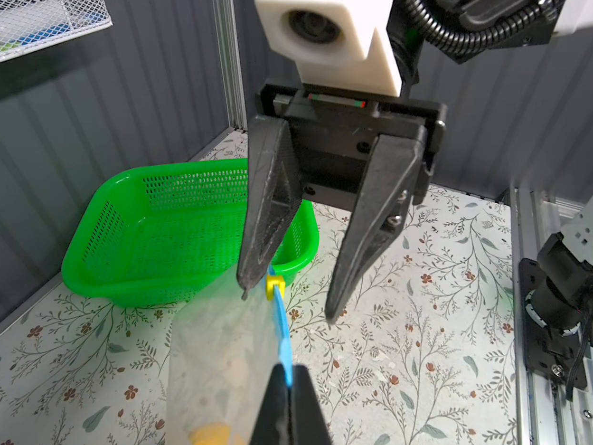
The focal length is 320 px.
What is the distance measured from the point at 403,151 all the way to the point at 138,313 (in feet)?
1.66

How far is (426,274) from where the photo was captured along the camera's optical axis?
568mm

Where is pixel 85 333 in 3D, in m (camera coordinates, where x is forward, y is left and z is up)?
(0.494, 0.322, -0.156)

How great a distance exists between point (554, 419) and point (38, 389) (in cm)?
67.8

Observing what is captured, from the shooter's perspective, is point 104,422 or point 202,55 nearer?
point 104,422

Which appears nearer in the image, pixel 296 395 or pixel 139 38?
pixel 296 395

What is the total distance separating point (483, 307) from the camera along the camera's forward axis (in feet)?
1.73

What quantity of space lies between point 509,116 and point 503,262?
0.28 meters

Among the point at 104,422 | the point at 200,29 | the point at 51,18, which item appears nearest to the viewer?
the point at 51,18

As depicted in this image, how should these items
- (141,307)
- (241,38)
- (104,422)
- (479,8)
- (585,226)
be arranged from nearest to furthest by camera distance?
(479,8)
(585,226)
(104,422)
(141,307)
(241,38)

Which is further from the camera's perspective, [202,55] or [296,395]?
[202,55]

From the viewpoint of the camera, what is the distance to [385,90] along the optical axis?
6.02 inches

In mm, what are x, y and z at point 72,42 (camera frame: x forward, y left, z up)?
(482, 353, 266)

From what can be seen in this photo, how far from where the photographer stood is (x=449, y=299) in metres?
0.54

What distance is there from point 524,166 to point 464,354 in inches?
17.21

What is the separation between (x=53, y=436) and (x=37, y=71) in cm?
46.2

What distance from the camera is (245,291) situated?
160mm

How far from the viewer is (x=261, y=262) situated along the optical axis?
0.538 feet

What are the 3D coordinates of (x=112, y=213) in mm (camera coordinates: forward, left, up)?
(569, 330, 17)

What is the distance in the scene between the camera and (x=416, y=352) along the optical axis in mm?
480

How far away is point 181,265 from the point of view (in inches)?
22.39

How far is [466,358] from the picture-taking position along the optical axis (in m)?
0.47

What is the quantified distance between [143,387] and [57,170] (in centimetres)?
35.1
